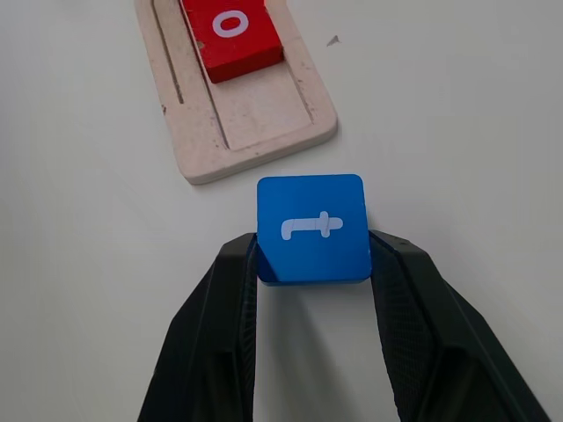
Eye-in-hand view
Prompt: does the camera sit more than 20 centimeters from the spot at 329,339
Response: Nope

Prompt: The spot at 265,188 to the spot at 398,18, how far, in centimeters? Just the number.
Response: 11.1

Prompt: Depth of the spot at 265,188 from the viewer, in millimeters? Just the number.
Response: 101

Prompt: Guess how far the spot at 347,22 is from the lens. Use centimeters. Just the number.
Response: 15.4

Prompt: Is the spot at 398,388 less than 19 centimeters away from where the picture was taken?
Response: Yep

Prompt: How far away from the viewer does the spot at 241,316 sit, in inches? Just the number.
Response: 2.6

